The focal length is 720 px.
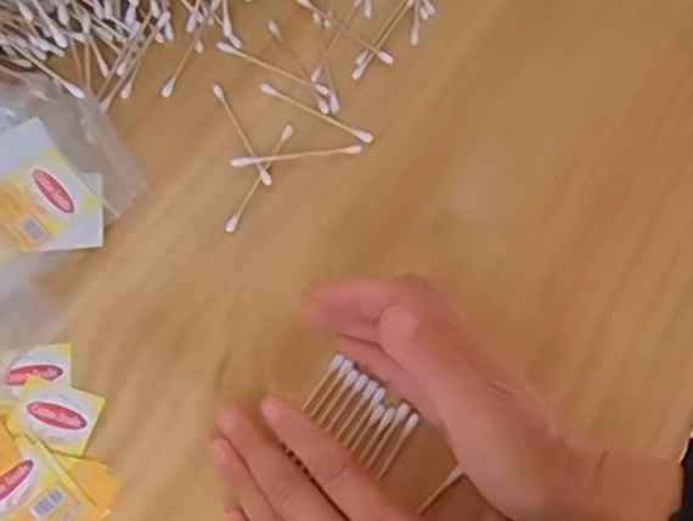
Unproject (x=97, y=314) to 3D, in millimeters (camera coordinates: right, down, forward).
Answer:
(-125, 27, 362)

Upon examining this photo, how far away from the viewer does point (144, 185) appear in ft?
1.258

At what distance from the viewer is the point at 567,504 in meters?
0.268

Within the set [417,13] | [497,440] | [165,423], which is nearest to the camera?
[497,440]

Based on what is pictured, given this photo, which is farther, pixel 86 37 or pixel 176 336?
pixel 86 37

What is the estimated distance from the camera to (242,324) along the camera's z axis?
367 mm

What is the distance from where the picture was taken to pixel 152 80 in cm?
41.5

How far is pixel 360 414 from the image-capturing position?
1.149 ft

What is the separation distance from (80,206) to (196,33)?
131 millimetres

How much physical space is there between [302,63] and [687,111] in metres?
0.232

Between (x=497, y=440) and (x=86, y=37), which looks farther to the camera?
(x=86, y=37)

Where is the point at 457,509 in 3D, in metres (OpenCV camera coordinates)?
(0.047, 0.106, 0.306)

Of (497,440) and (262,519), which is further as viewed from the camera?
(262,519)

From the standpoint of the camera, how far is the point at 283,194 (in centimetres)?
39.3

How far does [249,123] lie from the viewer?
0.408m

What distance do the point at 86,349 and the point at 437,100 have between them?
0.778 ft

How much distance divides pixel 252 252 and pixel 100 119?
11.1 cm

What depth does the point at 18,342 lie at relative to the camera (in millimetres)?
350

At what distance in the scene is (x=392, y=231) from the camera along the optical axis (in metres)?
0.391

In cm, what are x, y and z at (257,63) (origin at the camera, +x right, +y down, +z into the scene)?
(-5.3, -11.6, 42.4)

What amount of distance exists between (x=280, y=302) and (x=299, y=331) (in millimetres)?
19

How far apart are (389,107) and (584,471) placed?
9.02 inches

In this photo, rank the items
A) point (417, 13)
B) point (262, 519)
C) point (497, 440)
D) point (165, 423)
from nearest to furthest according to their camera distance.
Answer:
1. point (497, 440)
2. point (262, 519)
3. point (165, 423)
4. point (417, 13)
